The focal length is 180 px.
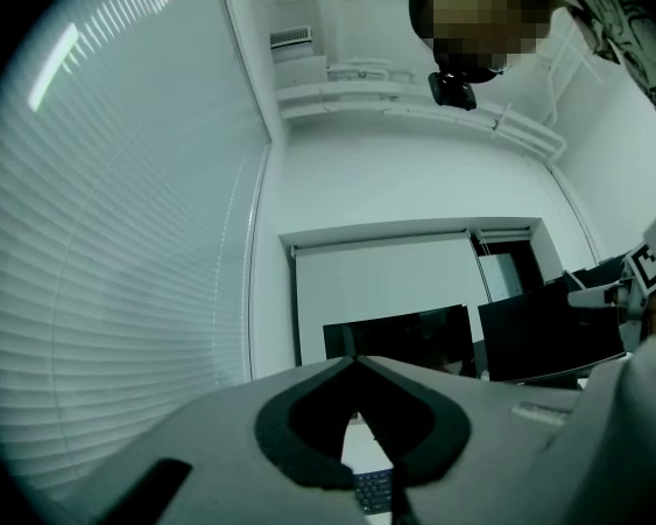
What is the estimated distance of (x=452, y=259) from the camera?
1003 millimetres

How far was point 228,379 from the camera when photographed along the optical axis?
1.510 feet

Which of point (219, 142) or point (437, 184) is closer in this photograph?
point (219, 142)

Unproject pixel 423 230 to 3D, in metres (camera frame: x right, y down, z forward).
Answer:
(0.634, -0.223, 1.070)

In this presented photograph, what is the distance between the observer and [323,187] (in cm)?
114.4

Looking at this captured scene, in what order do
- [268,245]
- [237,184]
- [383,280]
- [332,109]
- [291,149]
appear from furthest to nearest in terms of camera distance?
1. [291,149]
2. [332,109]
3. [383,280]
4. [268,245]
5. [237,184]

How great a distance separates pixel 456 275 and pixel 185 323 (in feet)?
4.344

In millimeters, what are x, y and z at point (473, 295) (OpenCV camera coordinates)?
(929, 206, 898)

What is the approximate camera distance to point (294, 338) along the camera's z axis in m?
1.049

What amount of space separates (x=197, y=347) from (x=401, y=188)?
4.258ft

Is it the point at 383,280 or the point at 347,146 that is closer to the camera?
the point at 383,280

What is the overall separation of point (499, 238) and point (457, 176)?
1.994 ft

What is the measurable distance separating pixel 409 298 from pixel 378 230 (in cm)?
45.6

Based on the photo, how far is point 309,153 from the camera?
1318 mm

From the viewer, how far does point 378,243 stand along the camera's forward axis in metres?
1.104

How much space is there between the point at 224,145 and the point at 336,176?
0.766 m

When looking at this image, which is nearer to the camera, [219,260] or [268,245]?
[219,260]

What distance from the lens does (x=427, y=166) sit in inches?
45.22

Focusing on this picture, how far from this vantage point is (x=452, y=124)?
1.367 metres

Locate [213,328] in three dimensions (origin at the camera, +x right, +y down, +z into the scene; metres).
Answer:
(-0.345, 0.191, 0.466)

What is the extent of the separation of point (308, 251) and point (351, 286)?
14.14 inches

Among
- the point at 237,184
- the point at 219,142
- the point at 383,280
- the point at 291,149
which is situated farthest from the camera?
the point at 291,149

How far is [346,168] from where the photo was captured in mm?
1197
